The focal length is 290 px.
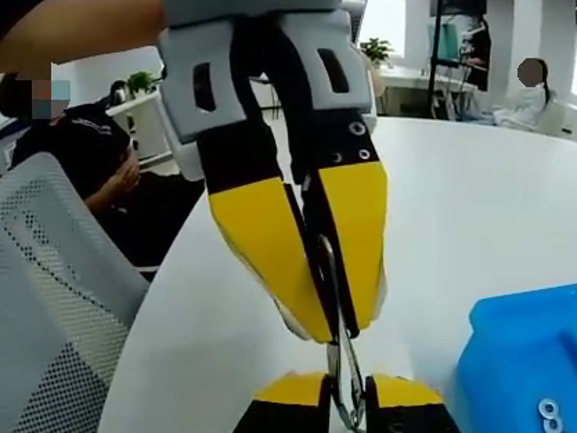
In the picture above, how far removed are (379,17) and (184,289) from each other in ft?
13.697

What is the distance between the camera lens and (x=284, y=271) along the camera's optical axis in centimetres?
7.7

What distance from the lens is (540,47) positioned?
87.50 inches

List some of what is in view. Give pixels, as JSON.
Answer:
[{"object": "mesh chair", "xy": [32, 363]}]

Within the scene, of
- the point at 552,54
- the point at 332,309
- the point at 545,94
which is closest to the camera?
the point at 332,309

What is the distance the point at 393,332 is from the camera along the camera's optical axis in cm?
17.5

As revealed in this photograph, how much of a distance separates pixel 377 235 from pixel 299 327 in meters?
0.034

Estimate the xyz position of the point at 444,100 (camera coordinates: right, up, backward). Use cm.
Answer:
(115.1, 93.9, -190.5)

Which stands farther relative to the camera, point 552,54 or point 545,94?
point 552,54

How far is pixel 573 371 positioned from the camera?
10.3 cm

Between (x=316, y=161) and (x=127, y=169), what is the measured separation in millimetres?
921

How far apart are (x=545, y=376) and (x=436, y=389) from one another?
80 millimetres

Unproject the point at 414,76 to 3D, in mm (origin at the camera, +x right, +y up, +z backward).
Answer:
(891, 1092, -1896)

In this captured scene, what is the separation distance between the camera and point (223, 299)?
221mm

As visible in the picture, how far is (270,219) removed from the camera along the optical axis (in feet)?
0.259

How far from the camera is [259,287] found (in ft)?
0.751

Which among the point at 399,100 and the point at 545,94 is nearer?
the point at 545,94

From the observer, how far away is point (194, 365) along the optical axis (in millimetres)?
171
